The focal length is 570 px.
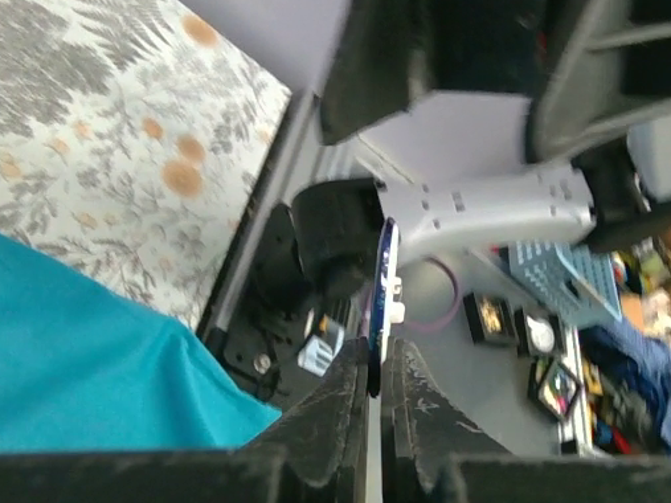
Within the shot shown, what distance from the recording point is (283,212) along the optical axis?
0.604 metres

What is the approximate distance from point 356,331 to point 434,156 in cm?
32.2

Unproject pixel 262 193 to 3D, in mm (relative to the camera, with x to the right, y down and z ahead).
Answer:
(-74, -60, 612)

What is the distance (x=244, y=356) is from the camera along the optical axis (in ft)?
1.597

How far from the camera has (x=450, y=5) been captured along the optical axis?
204mm

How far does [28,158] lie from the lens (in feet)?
1.527

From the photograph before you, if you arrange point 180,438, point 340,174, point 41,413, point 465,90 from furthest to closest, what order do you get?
point 340,174 → point 180,438 → point 41,413 → point 465,90

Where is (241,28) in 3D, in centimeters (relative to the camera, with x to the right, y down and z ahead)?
(-11.0, -26.6, 70.6)

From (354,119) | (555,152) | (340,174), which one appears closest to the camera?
(555,152)

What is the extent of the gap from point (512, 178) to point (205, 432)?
32.5 cm

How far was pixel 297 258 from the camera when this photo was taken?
496mm

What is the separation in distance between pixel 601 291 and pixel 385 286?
87.0 centimetres

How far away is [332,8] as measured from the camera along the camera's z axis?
682 mm

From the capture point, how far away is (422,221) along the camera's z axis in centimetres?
44.8

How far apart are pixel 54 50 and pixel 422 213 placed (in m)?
0.355

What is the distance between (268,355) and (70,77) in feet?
0.980

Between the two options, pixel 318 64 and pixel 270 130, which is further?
pixel 318 64

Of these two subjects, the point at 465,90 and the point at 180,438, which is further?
the point at 180,438

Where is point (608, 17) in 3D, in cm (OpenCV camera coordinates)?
(7.4, -6.3, 15.0)

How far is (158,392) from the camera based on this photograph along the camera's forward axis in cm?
42.8

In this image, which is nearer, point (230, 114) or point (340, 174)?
point (230, 114)

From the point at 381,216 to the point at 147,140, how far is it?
24.0cm

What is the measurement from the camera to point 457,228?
45.5cm
